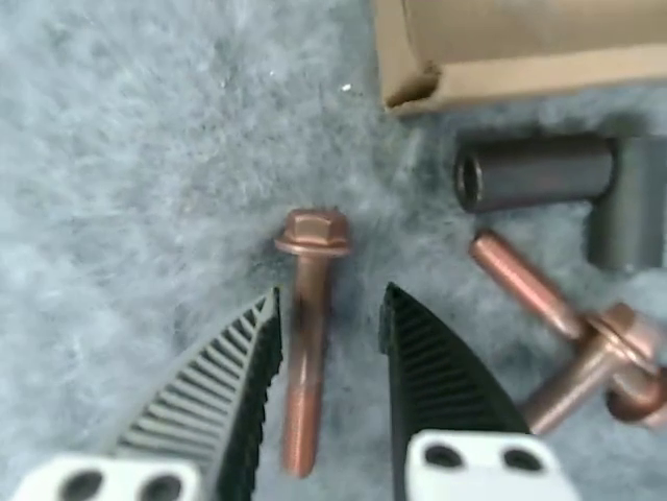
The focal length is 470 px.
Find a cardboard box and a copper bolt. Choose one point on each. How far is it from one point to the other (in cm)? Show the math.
Cardboard box: pixel (500, 74), depth ~ 9.0 cm
Copper bolt: pixel (306, 354), depth ~ 12.5 cm
Difference in the image plane ~ 7.2 cm
Depth difference = 12.5 - 9.0 = 3.5 cm
Distance = sqrt(difference in the image plane**2 + depth difference**2) = sqrt(7.2**2 + 3.5**2) = 8.0 cm
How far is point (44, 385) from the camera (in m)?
0.131
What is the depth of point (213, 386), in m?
0.094
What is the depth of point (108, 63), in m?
0.127
